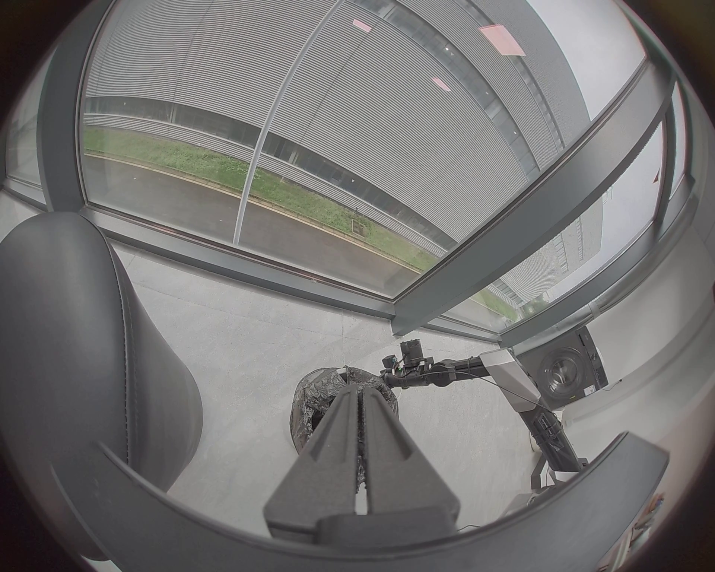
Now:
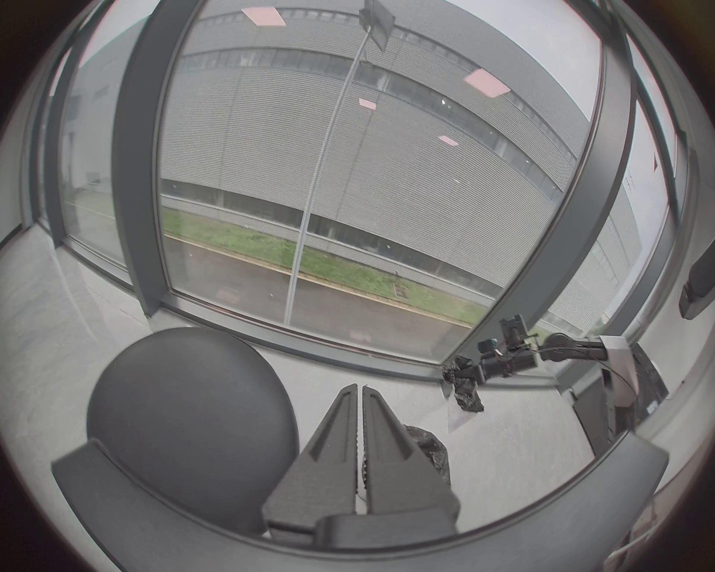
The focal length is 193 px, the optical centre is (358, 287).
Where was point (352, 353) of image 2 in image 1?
[293, 274]
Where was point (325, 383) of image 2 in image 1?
[256, 307]
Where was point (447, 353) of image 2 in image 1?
[398, 292]
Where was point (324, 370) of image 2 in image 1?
[256, 294]
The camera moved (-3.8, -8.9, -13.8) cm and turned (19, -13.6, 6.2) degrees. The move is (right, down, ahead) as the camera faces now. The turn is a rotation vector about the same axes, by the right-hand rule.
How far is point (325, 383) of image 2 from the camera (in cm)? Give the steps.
In image 1: (256, 307)
Lens distortion: too large to triangulate
Depth ≈ 71.0 cm
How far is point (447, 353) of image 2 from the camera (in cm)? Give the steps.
In image 1: (398, 292)
Lens distortion: too large to triangulate
Depth ≈ 88.6 cm
